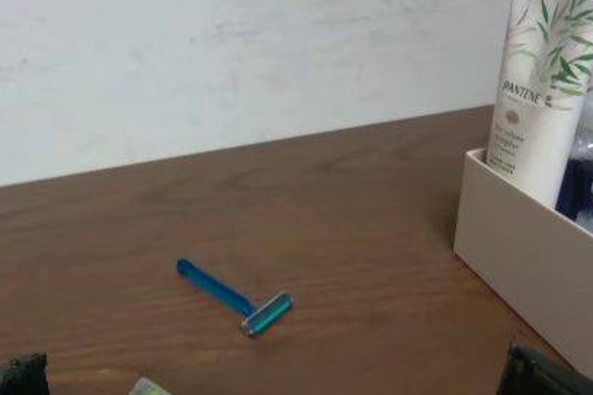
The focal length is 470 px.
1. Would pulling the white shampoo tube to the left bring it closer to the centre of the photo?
yes
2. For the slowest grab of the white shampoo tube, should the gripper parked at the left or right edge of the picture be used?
left
